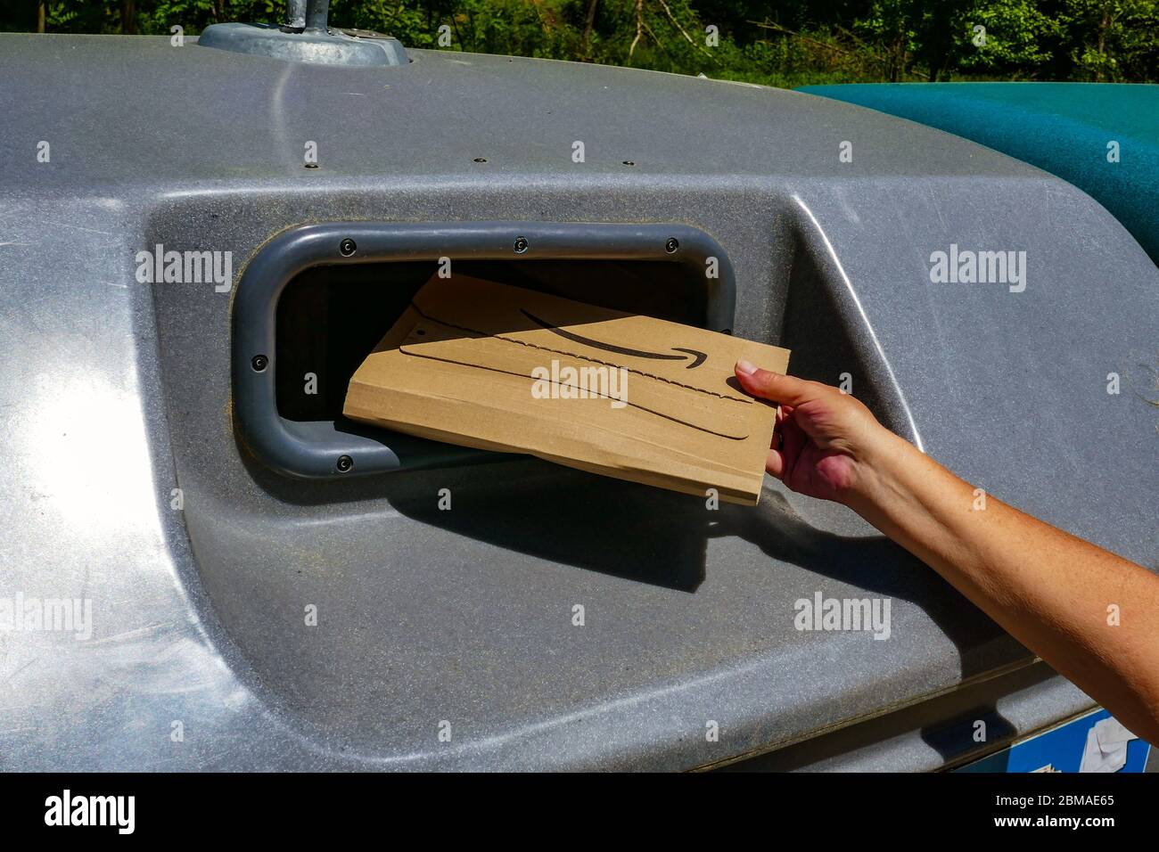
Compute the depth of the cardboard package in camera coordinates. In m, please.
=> 1.28
